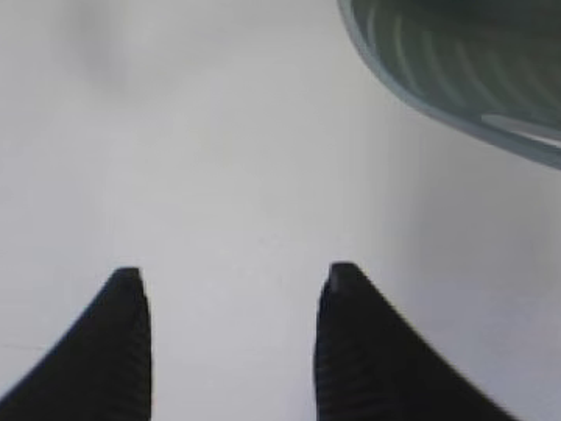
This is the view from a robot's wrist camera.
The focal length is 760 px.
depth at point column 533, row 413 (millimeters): 280
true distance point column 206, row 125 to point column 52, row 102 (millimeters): 52
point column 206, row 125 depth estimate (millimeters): 251
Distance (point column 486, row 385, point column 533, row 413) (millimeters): 19
